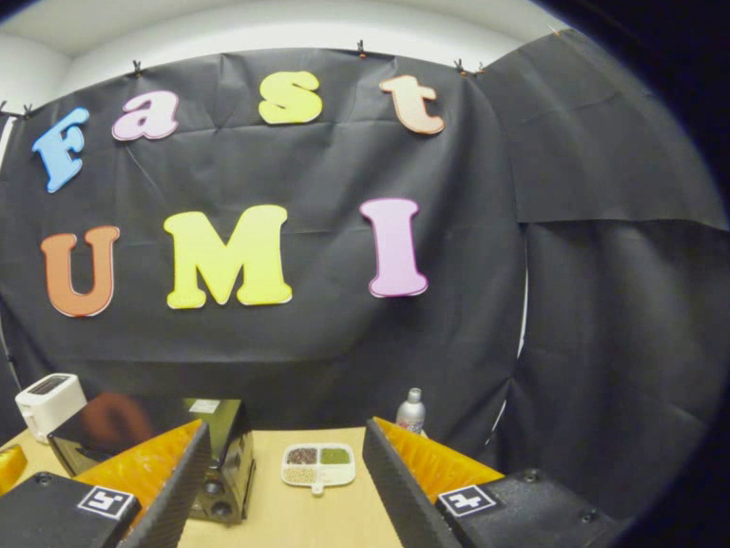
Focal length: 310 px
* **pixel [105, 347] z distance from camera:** 24.3 inches.
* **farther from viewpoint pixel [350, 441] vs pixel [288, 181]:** Pixel [288, 181].
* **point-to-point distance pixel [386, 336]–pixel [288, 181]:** 21.0 inches.
